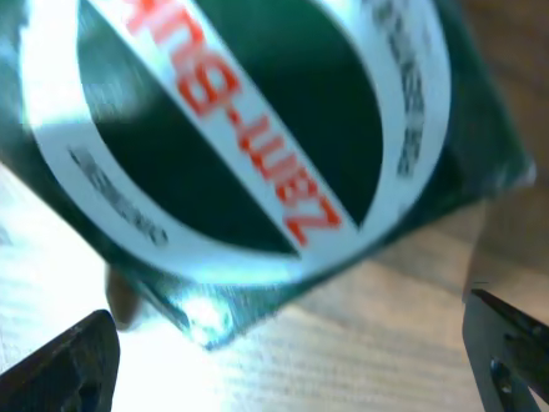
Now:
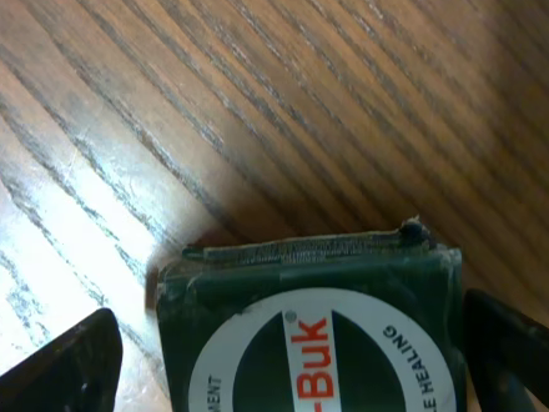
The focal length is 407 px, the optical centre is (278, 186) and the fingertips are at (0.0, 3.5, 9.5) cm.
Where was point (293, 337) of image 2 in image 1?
[128, 23]
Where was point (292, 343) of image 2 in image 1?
[133, 34]
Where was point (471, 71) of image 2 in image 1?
out of view
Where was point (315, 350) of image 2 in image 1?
[171, 25]
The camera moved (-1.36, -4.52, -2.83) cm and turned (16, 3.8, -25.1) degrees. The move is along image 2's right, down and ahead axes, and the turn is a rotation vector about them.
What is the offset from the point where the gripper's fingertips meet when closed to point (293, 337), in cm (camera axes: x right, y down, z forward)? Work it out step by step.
Same point in image 1: (128, 23)
Lens distortion: small
Without the rotation = (128, 23) rotated by (-16, -3.8, 25.1) degrees = (167, 90)
Shift in y = 90 - 337 = -247 px
Pixels from centre = 90 - 186 = -96 px
Depth = (focal length * move down - pixels from centre * move ahead) / shift = (407 * (-4.52) - (-96) * (-2.83)) / (-247) = (-1839.64 - 271.68) / (-247) = -2111.32 / (-247) = 8.5 cm
Right of the camera = (x - centre x) * depth / focal length = (293 - 278) * 8.5 / 407 = 0.3 cm
Down from the camera = (y - centre y) * depth / focal length = (337 - 186) * 8.5 / 407 = 3.2 cm
Offset = (right, down, depth) - fingertips = (0.3, 3.2, 8.5) - (0.0, 3.5, 9.5) = (0.3, -0.3, -1.0) cm
Between the fingers? yes
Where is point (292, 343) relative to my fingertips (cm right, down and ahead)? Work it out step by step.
Same point in image 1: (133, 34)
Lens distortion: small
Without the rotation = (133, 34) rotated by (-16, -3.8, 25.1) degrees = (166, 100)
Shift in y = 100 - 343 = -243 px
Pixels from centre = 100 - 186 = -86 px
Depth = (focal length * move down - pixels from centre * move ahead) / shift = (407 * (-4.52) - (-86) * (-2.83)) / (-243) = (-1839.64 - 243.38) / (-243) = -2083.02 / (-243) = 8.6 cm
Right of the camera = (x - centre x) * depth / focal length = (292 - 278) * 8.6 / 407 = 0.3 cm
Down from the camera = (y - centre y) * depth / focal length = (343 - 186) * 8.6 / 407 = 3.3 cm
Offset = (right, down, depth) - fingertips = (0.3, 3.3, 8.6) - (0.0, 3.5, 9.5) = (0.3, -0.2, -0.9) cm
Between the fingers? yes
